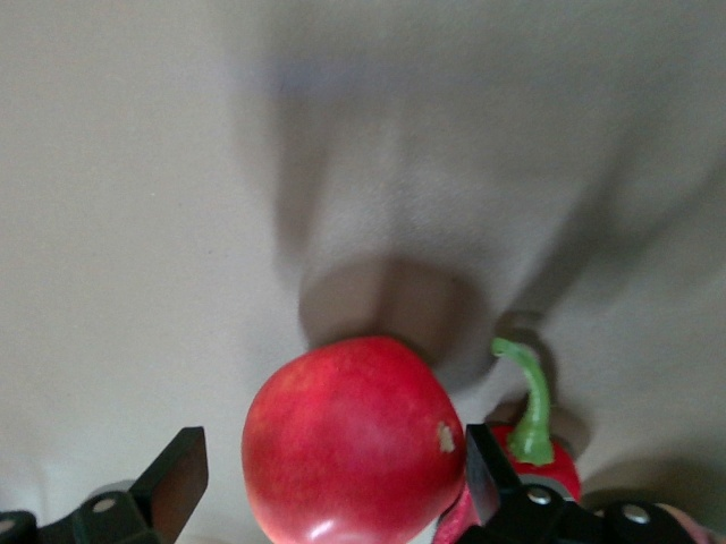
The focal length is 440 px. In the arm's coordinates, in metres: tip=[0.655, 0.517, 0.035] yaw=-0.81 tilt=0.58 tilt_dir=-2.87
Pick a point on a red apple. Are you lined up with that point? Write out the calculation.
Red apple: at (354, 452)
Spot straight below the gripper: (359, 376)
Gap right in the image ≈ 0.014 m
Gap up in the image ≈ 0.024 m, after correcting for the viewing angle (in raw pixels, the point is below the landing spot)
Image right, in the arm's axes = (cos(yaw), sin(yaw)) = (cos(-0.81), sin(-0.81)) = (0.689, -0.724)
Image up, in the arm's axes = (-sin(yaw), cos(yaw)) = (0.724, 0.689)
Move = gap right * image right + gap up * image up = 0.014 * (0.689, -0.724) + 0.024 * (0.724, 0.689) = (0.027, 0.006) m
Goal = tip + move = (0.655, 0.517) + (0.027, 0.006) = (0.682, 0.523) m
Distance to move = sqrt(0.027^2 + 0.006^2) = 0.028 m
Lined up (within 0.02 m)? 0.028 >= 0.02, so no
